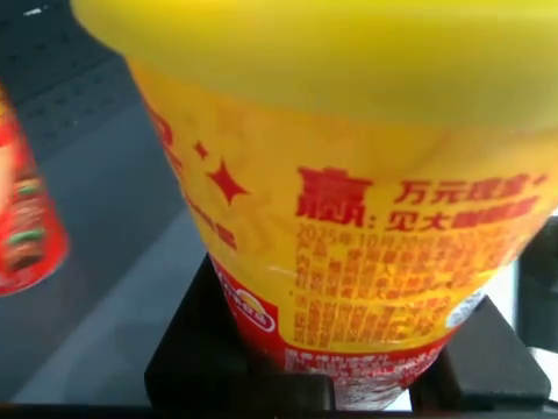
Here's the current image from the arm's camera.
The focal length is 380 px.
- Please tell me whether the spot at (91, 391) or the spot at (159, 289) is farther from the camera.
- the spot at (159, 289)
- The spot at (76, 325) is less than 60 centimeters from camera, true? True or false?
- true
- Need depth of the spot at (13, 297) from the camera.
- 25.4 centimeters
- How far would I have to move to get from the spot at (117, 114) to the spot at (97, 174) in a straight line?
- 11.1 centimeters
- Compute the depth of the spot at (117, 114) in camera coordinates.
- 43.8 centimeters
